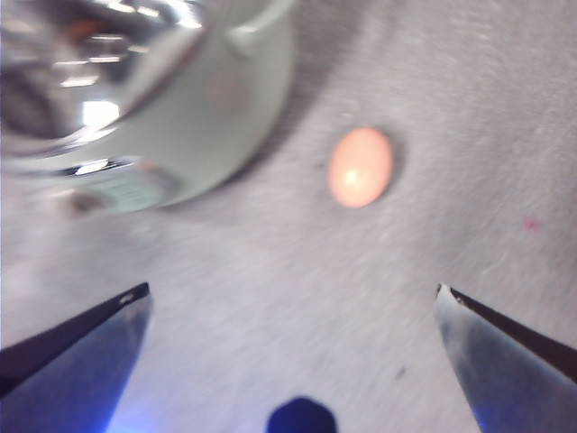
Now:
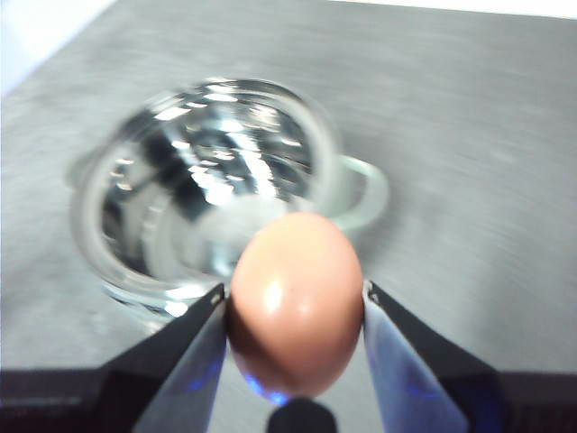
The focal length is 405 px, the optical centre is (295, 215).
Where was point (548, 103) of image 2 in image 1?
out of view
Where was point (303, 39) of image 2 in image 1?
out of view
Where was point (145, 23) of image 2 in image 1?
out of view
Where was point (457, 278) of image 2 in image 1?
[418, 85]
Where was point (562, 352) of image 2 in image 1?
[538, 150]
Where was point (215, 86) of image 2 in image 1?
out of view
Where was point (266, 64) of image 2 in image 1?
out of view
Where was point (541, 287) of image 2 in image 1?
[518, 77]
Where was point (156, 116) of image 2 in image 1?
out of view
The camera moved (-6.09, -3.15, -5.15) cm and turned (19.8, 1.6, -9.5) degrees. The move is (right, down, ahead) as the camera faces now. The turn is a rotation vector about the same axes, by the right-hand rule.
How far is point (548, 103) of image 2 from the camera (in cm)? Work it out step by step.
Match in image 1: out of view, so can't triangulate
Depth ≈ 49.0 cm
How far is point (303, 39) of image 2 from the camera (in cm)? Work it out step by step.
Match in image 1: out of view, so can't triangulate
Depth ≈ 66.4 cm
